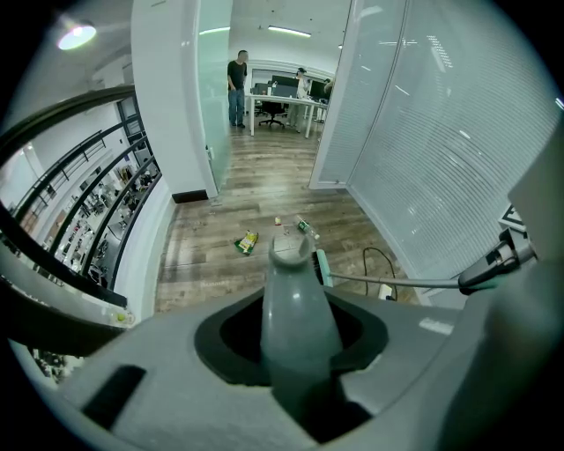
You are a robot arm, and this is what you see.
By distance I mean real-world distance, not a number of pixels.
Query: Distance between pixel (201, 237) and pixel (294, 170) please
Spell it out.
Result: one thousand two hundred twenty-eight millimetres
Query: Which one is closer up, pixel (275, 189) or pixel (359, 248)?
Result: pixel (359, 248)
Query: Checking: how far is pixel (361, 283) from my camera right now? Spell it out.
Result: seven hundred thirty-six millimetres
Query: Is the camera more than 2000 millimetres away from pixel (288, 191)? Answer yes or no.
Result: no
